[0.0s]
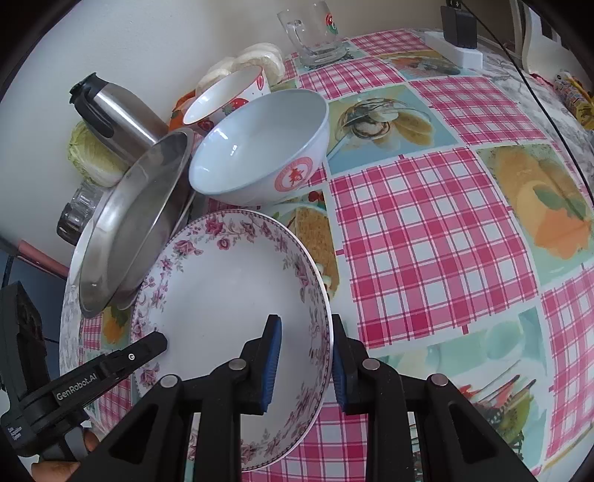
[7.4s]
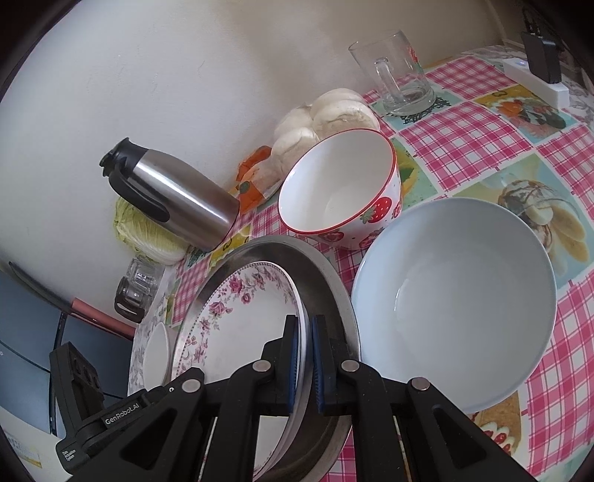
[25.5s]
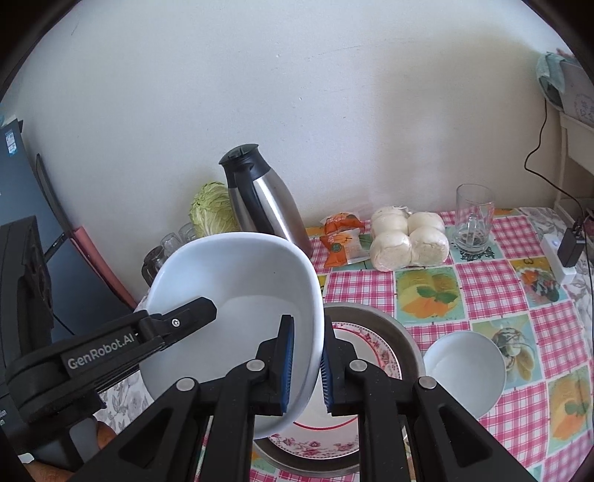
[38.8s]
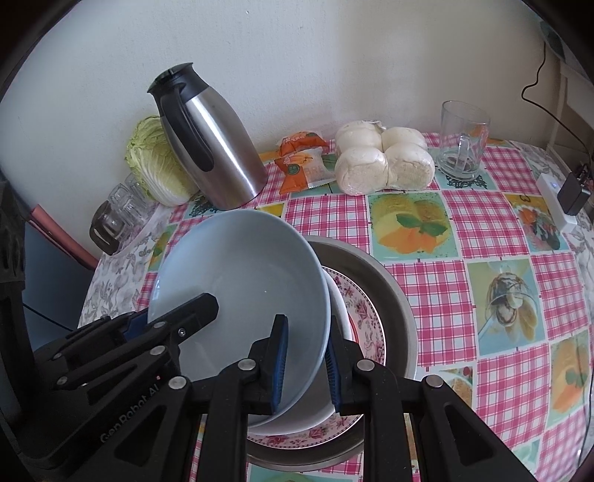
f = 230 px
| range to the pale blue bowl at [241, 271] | 146 millimeters |
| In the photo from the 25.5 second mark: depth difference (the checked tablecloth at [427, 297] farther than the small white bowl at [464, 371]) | 124 millimeters |
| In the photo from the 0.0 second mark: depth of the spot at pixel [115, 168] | 389 millimeters |
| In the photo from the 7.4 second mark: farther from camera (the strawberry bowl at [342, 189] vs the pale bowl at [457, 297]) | The strawberry bowl |
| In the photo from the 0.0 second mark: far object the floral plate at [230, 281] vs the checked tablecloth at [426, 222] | The floral plate |
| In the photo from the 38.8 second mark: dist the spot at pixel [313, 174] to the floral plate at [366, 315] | 235 millimeters |
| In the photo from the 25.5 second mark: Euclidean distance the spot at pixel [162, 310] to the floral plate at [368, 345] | 234 millimeters |
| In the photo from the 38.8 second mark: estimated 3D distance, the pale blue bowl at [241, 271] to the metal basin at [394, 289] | 126 millimeters |
